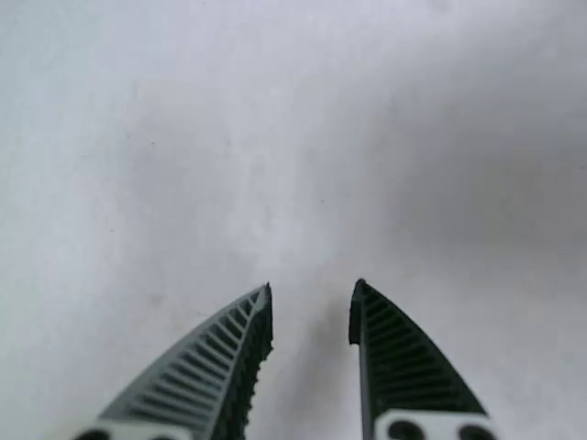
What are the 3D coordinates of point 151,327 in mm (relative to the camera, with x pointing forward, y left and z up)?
(160, 54, -41)

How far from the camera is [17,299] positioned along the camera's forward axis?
0.181 metres

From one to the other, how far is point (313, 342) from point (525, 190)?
8.4cm

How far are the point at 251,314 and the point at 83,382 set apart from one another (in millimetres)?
97

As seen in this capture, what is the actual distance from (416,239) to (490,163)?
0.034 m

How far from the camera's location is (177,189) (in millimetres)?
170

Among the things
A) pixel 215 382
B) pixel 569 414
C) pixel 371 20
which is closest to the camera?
pixel 215 382

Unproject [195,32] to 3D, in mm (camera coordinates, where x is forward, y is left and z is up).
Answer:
(184, 42, 83)

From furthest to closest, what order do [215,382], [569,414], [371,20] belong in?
[371,20] > [569,414] > [215,382]

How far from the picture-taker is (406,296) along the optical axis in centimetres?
13.6

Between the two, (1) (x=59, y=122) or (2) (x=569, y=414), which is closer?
(2) (x=569, y=414)

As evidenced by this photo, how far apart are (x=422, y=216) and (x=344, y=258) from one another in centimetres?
3.0

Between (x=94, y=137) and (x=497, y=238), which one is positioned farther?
(x=94, y=137)

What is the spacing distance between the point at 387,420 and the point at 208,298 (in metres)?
0.093

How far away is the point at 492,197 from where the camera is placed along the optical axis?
134 millimetres

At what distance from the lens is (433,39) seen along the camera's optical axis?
0.152m

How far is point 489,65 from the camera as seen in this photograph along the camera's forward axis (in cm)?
14.4

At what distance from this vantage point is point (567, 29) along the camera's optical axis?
0.452 feet

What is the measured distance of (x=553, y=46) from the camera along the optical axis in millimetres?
138

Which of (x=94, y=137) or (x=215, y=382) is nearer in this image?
(x=215, y=382)

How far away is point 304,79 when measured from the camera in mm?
164

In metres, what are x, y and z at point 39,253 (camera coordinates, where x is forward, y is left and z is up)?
(0.182, 0.110, -0.015)

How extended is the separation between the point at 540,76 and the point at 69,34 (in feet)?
0.687
